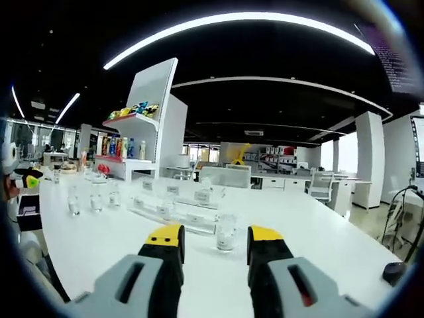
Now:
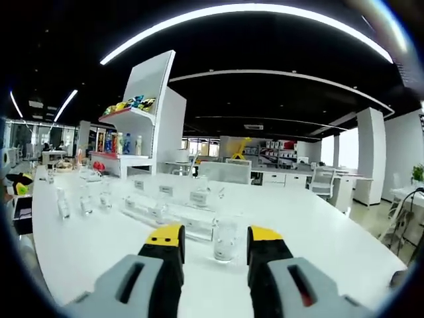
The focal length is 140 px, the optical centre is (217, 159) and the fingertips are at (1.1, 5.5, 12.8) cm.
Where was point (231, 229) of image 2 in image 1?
[232, 220]
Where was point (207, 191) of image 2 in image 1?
[210, 191]
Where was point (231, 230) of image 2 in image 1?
[232, 221]
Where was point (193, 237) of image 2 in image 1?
[197, 231]
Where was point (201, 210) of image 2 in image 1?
[204, 208]
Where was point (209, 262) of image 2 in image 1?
[212, 251]
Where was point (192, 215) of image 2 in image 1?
[196, 212]
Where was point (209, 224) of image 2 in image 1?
[211, 220]
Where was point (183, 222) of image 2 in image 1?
[188, 218]
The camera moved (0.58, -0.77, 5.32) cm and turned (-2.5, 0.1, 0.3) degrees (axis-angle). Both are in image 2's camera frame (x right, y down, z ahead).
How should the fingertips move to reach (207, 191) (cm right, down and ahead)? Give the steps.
Match in image 1: (210, 191)
Lens distortion: small
Without the rotation = (210, 191) rotated by (2.5, -0.1, -0.3) degrees = (210, 185)
Shift in y = 185 − 191 = -6 px, too small to triangulate
Estimated depth ≈ 37.9 cm
Right of the camera ≈ -2.9 cm
Down from the camera ≈ 8.9 cm
Offset = (right, down, depth) − fingertips = (-2.9, 8.9, 37.9) − (1.1, 5.5, 12.8) = (-4.0, 3.4, 25.1) cm
Would the fingertips close on that exact spot? no
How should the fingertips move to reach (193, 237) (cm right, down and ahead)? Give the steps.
Match in image 1: (197, 231)
Lens distortion: too large to triangulate
Estimated depth ≈ 31.7 cm
Right of the camera ≈ -6.1 cm
Down from the camera ≈ 20.1 cm
Offset = (right, down, depth) − fingertips = (-6.1, 20.1, 31.7) − (1.1, 5.5, 12.8) = (-7.2, 14.6, 18.9) cm
Would the fingertips close on that exact spot? no
